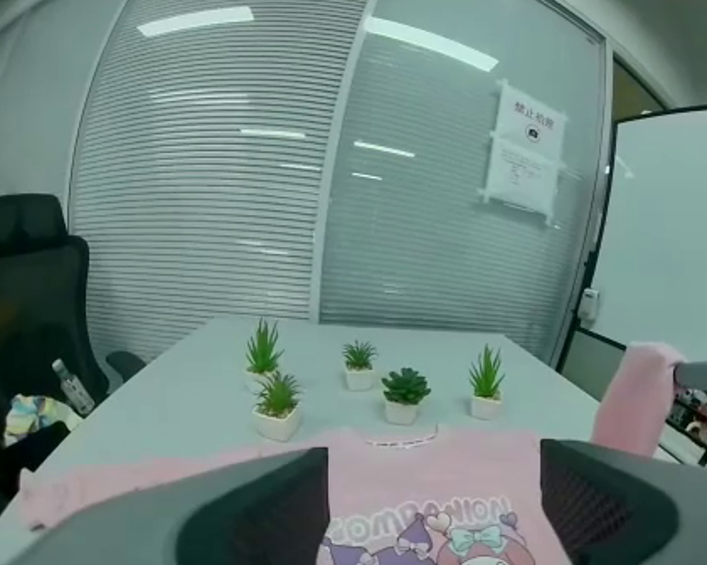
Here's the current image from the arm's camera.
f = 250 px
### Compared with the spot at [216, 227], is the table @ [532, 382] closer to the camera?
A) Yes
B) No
A

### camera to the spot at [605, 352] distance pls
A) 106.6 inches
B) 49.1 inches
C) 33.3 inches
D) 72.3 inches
C

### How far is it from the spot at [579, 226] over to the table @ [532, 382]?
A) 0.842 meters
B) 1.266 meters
A

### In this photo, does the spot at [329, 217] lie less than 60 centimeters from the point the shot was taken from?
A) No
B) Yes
A

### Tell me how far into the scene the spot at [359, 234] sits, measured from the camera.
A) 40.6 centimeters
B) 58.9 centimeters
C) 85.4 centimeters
C

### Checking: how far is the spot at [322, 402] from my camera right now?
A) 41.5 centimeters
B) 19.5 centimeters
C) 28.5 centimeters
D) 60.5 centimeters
A

